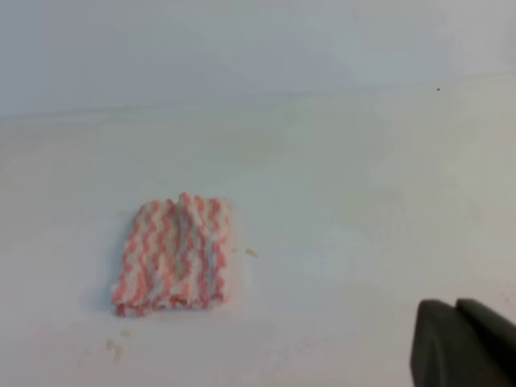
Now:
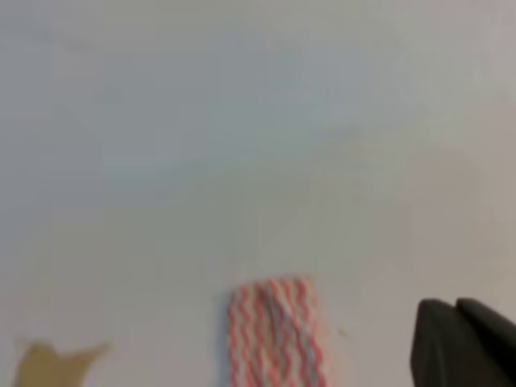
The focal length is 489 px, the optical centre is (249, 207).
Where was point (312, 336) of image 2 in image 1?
[218, 244]
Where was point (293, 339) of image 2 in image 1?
[198, 246]
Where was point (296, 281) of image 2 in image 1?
[211, 200]
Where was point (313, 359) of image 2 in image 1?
[214, 264]
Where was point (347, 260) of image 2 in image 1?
[268, 198]
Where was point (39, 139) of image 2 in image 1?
out of view
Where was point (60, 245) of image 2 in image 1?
out of view
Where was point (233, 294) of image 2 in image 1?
[142, 207]
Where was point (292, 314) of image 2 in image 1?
[201, 224]
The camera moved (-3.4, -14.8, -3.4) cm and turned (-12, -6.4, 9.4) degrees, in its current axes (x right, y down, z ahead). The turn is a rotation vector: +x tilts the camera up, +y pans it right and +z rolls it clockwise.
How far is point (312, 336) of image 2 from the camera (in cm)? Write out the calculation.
Same point in image 1: (218, 244)
Lens distortion: small
Corrected for the turn = (218, 244) rotated by (12, 6.4, -9.4) degrees = (271, 142)
Shift in y = 142 - 336 = -194 px
Pixels from centre = 142 - 207 = -65 px
Depth = (focal length * move down - pixels from centre * move ahead) / shift = (489 * (-14.8) - (-65) * (-3.4)) / (-194) = (-7237.2 - 221) / (-194) = -7458.2 / (-194) = 38.4 cm
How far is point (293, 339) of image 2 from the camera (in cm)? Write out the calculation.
Same point in image 1: (198, 246)
Lens distortion: small
Corrected for the turn = (198, 246) rotated by (12, 6.4, -9.4) degrees = (251, 147)
Shift in y = 147 - 339 = -192 px
Pixels from centre = 147 - 207 = -60 px
Depth = (focal length * move down - pixels from centre * move ahead) / shift = (489 * (-14.8) - (-60) * (-3.4)) / (-192) = (-7237.2 - 204) / (-192) = -7441.2 / (-192) = 38.8 cm
